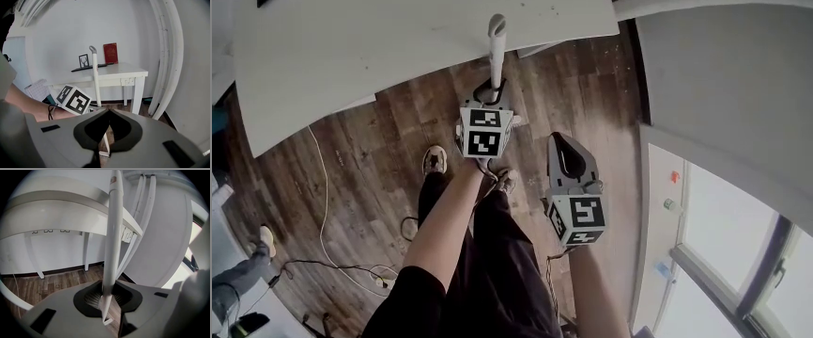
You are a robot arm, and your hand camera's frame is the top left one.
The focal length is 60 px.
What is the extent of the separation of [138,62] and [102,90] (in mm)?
741

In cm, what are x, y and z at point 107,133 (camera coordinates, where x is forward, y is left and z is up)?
(60.7, -1.6, -64.5)

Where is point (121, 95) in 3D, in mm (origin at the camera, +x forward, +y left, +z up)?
(970, -291, -215)

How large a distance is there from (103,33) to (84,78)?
754 millimetres

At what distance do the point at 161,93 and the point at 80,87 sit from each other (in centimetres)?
78.6

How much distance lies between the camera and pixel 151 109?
24.90 inches

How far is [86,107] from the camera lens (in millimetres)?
161

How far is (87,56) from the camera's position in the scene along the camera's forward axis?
790 mm

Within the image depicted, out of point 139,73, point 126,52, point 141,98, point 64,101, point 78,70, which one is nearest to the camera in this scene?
point 64,101

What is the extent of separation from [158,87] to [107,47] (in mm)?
798

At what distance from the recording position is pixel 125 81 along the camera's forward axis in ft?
0.858

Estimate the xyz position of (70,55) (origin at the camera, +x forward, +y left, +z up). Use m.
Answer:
(0.824, 0.597, 0.486)

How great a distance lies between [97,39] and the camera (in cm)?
66.7

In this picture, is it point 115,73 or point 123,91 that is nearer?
point 115,73

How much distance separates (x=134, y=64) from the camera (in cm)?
72.0

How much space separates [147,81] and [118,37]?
81.1cm

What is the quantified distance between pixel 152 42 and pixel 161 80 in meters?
0.586

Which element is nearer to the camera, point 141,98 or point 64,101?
point 64,101

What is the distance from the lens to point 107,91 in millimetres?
978

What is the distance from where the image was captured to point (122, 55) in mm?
702

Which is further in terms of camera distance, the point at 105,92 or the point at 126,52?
the point at 105,92

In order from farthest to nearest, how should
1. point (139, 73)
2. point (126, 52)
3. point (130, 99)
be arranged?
1. point (130, 99)
2. point (126, 52)
3. point (139, 73)

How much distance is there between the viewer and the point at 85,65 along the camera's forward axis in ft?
2.756
